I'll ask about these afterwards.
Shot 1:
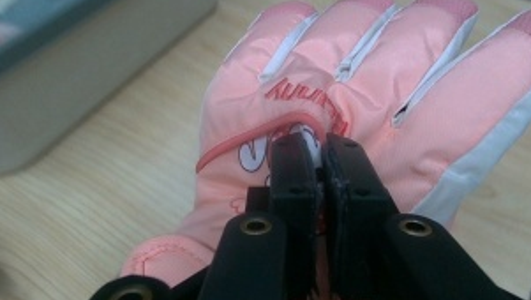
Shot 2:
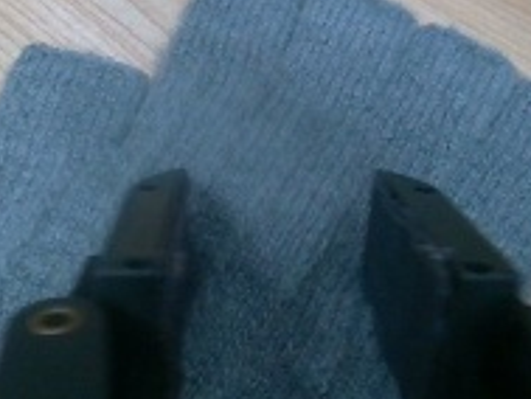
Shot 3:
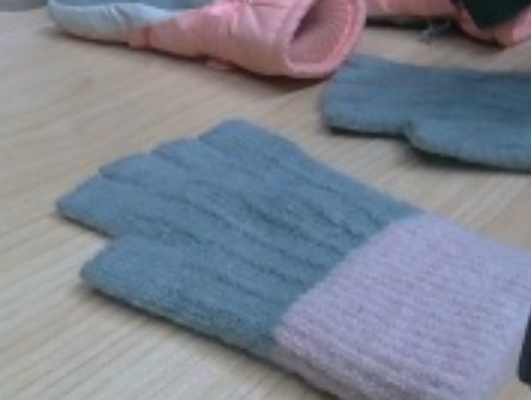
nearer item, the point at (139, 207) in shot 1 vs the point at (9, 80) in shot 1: the point at (9, 80) in shot 1
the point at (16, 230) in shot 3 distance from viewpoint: 223 mm
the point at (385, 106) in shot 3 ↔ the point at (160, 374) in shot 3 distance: 190 mm
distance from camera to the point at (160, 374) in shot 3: 172 mm
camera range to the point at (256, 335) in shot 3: 174 mm
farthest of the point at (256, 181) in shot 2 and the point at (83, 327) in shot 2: the point at (256, 181) in shot 2
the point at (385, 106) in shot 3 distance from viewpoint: 318 mm
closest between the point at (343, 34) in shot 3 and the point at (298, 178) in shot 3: the point at (298, 178) in shot 3
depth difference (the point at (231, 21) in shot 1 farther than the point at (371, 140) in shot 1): 221 mm
